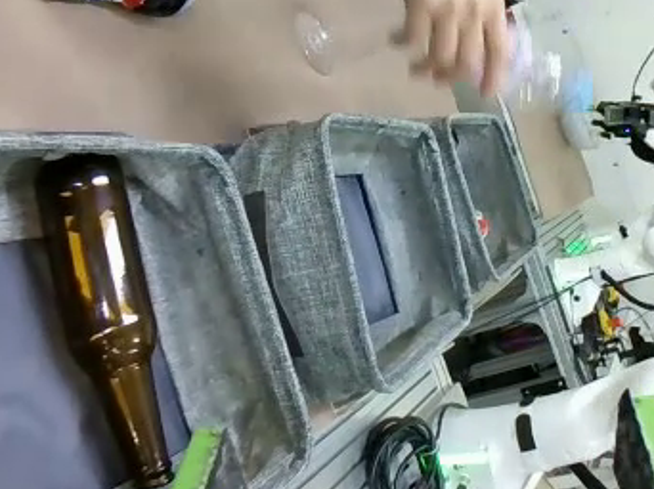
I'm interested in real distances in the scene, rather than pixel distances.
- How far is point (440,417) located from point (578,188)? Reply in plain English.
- It's about 1.807 m.
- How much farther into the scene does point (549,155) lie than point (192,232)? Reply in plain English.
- Depth difference is 1.845 m.
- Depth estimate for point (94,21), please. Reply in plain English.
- It's about 0.490 m away.
